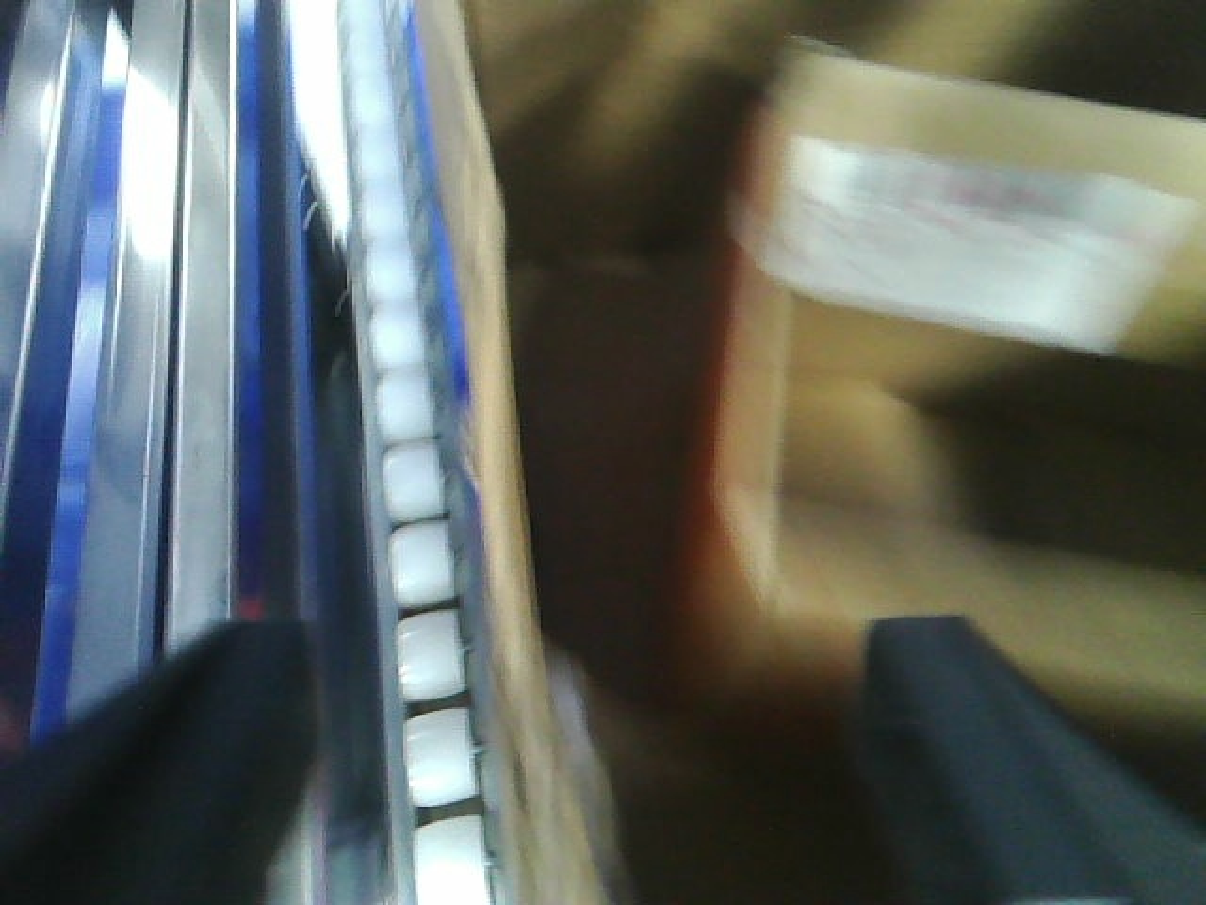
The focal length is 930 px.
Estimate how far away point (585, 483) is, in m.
0.374
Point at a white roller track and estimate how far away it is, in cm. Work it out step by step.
Pixel: (407, 508)
Endpoints: (380, 456), (444, 449)
Apparent size = sqrt((444 - 380)^2 + (456 - 449)^2) = 64 px
Physical size ≈ 2.5 cm
Distance = focal length * physical size / apparent size = 930 * 2.5 / 64 = 36.3 cm
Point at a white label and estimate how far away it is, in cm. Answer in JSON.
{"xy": [943, 227], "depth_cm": 22.6}
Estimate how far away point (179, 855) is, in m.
0.076
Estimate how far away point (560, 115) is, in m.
0.350
